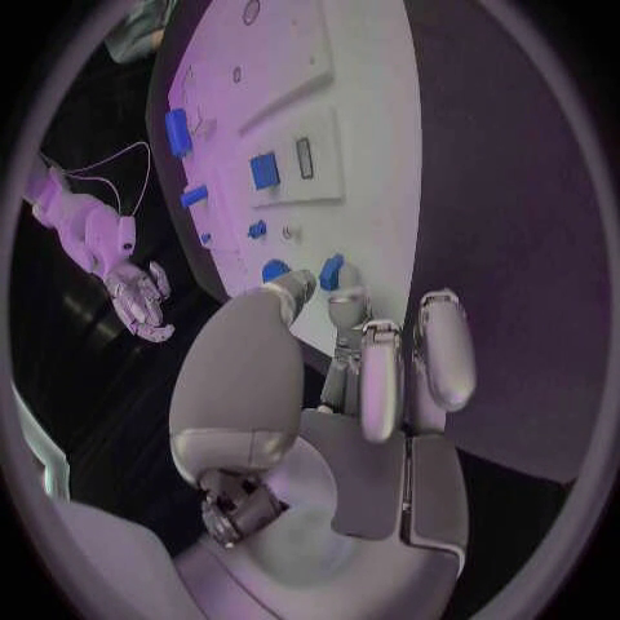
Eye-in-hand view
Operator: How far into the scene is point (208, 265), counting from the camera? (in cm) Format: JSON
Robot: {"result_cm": 39.9}
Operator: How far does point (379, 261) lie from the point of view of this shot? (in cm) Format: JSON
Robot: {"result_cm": 12.7}
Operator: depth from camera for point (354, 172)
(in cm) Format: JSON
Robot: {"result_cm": 10.2}
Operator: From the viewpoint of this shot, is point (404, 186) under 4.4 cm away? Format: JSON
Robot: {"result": false}
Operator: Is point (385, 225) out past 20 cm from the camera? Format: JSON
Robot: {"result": false}
